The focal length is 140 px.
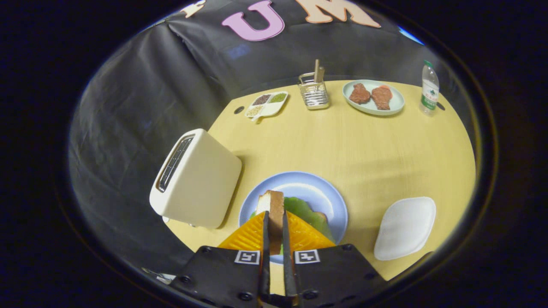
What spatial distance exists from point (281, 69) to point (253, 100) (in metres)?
0.25

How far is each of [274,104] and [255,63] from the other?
1.256ft

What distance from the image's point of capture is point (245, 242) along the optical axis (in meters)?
0.08

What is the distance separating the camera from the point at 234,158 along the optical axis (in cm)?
33.3

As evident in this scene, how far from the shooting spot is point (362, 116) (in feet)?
1.03

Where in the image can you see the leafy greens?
[306,211]

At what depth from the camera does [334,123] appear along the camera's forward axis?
338 millimetres

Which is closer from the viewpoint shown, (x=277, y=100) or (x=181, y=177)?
(x=181, y=177)

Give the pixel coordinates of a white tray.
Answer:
(404, 229)

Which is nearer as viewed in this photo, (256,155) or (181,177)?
(181,177)

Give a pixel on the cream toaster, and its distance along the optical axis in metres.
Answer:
(197,179), 0.234 metres

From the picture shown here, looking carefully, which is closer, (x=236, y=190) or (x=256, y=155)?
(x=236, y=190)

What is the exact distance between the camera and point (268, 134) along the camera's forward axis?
1.356 feet

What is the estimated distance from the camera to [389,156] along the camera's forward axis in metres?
0.23

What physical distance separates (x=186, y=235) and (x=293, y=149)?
1.448 feet

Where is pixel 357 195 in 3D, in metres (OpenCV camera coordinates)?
(0.148, 0.077, 0.225)

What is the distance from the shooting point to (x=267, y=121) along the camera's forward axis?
1.488 feet

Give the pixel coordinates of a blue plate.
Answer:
[314,188]

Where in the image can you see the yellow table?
(363, 145)

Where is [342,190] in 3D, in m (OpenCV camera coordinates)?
(0.124, 0.067, 0.243)

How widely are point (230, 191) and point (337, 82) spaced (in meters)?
0.58

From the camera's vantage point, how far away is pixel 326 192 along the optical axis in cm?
24.0

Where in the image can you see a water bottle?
[429,88]
